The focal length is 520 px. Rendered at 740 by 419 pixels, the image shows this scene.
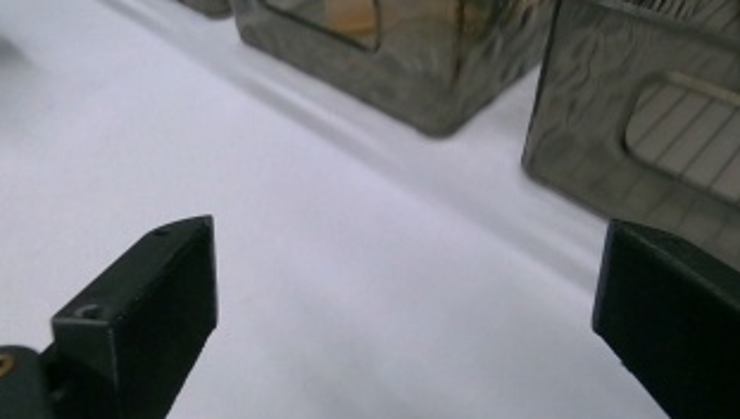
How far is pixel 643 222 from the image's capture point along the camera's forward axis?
18.1 cm

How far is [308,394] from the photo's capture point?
0.155 m

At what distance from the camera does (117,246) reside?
0.198 meters

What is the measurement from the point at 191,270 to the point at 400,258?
0.109 m

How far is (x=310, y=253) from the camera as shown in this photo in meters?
0.190

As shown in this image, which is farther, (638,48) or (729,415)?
(638,48)

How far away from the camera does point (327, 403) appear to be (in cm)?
15.3

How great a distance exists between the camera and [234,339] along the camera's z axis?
16.9 cm

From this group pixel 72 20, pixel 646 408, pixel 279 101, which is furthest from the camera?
pixel 72 20

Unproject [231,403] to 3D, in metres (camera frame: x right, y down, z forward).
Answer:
(-0.042, 0.059, 0.155)

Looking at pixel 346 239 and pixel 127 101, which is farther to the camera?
pixel 127 101

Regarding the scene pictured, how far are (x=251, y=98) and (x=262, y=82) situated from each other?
0.046 ft

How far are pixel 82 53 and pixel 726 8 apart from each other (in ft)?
1.187

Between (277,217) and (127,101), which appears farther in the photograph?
(127,101)

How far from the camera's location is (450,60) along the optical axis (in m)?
0.203

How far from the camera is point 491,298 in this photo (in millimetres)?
171

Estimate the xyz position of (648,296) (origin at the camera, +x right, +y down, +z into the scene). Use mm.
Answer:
(44, 14, 84)

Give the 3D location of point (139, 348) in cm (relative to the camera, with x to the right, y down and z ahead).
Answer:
(-3.1, 1.9, 6.9)

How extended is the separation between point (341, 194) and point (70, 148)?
0.137m

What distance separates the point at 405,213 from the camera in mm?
200

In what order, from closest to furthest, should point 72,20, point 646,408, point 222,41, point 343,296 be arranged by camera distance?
point 646,408 < point 343,296 < point 222,41 < point 72,20

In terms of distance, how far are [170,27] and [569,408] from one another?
11.55 inches

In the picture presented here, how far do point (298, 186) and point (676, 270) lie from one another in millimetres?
155
